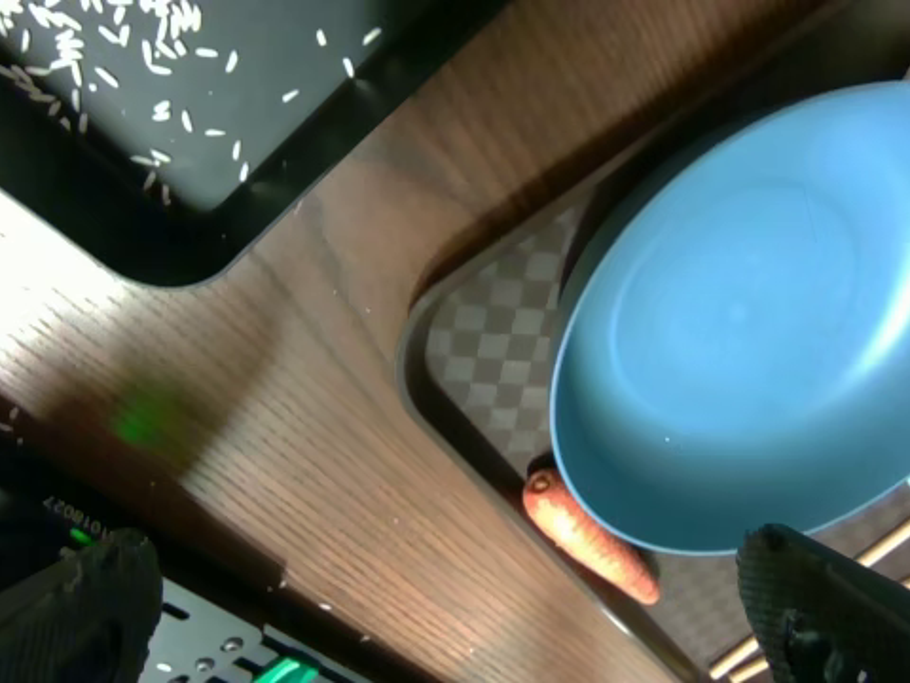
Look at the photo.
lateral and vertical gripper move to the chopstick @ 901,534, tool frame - 28.4 cm to the right, then 20.1 cm down
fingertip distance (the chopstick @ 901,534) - 41.1 cm
